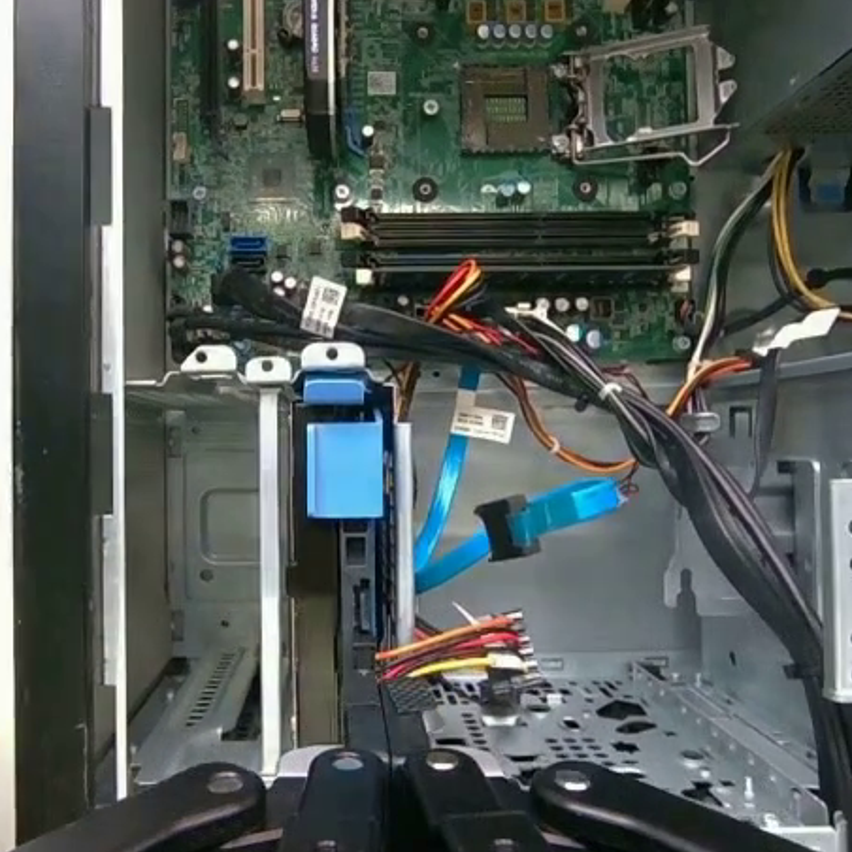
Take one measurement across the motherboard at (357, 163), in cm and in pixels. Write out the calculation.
Physical size ≈ 24.2 cm
Edge pixels: (168, 163), (688, 163)
Size in pixels = 688 − 168 = 520 px
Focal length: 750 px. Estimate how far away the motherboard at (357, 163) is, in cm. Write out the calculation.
Depth = focal length × physical size / size in pixels = 750 × 24.2 / 520 = 34.9 cm
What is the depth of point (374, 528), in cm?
21.1
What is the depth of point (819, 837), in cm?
20.7
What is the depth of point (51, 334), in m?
0.19
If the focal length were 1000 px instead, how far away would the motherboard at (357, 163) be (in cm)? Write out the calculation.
Depth = focal length × physical size / size in pixels = 1000 × 24.2 / 520 = 46.5 cm
